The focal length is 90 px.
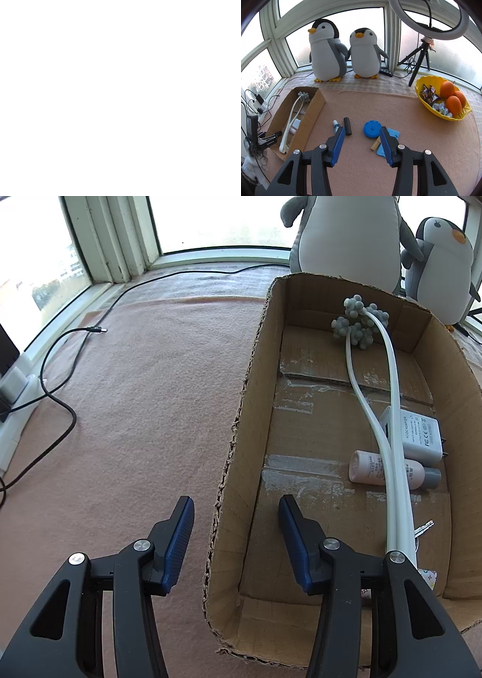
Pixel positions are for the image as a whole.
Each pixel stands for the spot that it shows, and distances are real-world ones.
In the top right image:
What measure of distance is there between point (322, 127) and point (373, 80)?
0.270 m

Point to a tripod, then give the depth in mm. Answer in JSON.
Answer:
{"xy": [420, 57], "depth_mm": 267}

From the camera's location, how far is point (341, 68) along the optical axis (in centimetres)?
37.8

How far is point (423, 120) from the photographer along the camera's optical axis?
9.61 inches

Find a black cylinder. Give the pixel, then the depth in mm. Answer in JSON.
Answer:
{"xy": [347, 126], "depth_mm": 250}

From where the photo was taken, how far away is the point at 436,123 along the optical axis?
0.229 metres

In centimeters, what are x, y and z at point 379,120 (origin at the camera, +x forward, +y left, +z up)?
(26.5, -5.0, -4.7)

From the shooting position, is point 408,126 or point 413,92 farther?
point 413,92

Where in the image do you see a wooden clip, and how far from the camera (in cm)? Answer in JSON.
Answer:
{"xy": [375, 144], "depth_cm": 21.1}

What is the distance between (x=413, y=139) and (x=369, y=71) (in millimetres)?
294

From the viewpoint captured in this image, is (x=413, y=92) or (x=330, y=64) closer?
(x=413, y=92)

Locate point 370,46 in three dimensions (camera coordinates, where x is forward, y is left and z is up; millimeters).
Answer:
(287, -30, 210)

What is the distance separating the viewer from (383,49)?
1.230ft

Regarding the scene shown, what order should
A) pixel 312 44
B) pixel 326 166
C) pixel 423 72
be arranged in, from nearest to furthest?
pixel 326 166 → pixel 312 44 → pixel 423 72

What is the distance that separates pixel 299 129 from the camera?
20.4 cm

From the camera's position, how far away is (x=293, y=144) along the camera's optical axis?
0.583ft

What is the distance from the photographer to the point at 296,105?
33.1cm

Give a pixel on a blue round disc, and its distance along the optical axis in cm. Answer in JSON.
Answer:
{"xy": [371, 128], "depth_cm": 23.8}

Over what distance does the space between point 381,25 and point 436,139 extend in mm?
473

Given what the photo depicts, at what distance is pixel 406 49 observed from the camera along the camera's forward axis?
34.5 centimetres

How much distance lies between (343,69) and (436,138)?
0.440m

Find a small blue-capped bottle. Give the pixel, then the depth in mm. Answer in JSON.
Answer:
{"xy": [335, 124], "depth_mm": 258}

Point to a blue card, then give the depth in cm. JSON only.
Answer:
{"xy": [393, 133], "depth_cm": 22.9}
